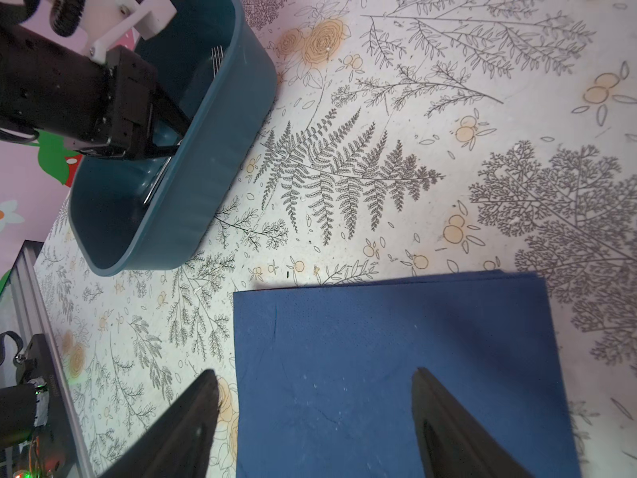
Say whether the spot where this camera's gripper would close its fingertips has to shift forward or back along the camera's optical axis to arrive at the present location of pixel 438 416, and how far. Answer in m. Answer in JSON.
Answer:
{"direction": "back", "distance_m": 0.018}

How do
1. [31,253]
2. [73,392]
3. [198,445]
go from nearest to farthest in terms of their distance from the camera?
[198,445]
[73,392]
[31,253]

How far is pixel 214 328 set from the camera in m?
0.24

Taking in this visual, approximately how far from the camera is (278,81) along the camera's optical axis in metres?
0.26

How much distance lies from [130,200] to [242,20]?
0.23m

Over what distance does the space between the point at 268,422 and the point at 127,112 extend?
227 millimetres

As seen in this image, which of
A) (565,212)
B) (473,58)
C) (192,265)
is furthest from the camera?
(192,265)

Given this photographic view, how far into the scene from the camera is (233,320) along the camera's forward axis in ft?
0.75

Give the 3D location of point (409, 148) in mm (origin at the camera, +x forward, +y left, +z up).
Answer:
(183, -62, 58)

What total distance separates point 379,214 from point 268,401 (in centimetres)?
14.9

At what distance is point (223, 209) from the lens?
0.26 metres

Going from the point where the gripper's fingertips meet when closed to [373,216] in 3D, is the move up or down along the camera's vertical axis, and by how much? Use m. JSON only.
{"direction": "up", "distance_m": 0.063}

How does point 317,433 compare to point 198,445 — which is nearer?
point 198,445

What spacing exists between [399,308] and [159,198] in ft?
0.61

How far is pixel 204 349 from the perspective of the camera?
0.24 metres

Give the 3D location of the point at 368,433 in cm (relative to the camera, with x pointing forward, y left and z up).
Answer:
(16.1, -2.9, -10.7)

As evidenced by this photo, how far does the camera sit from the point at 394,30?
20.5cm

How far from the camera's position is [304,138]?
22.8 cm

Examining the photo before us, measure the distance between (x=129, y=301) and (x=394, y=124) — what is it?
330 mm

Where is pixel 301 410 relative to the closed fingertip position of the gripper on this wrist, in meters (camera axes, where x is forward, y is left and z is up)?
(0.087, 0.009, -0.059)

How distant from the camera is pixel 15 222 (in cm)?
47.4

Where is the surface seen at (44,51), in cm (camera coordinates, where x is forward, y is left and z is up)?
(16.4, 17.3, 11.1)

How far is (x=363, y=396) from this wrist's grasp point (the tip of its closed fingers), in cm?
8.7

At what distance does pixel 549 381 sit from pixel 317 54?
0.27m

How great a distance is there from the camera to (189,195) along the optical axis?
0.22 meters

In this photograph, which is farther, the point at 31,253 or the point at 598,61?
the point at 31,253

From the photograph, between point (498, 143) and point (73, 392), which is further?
point (73, 392)
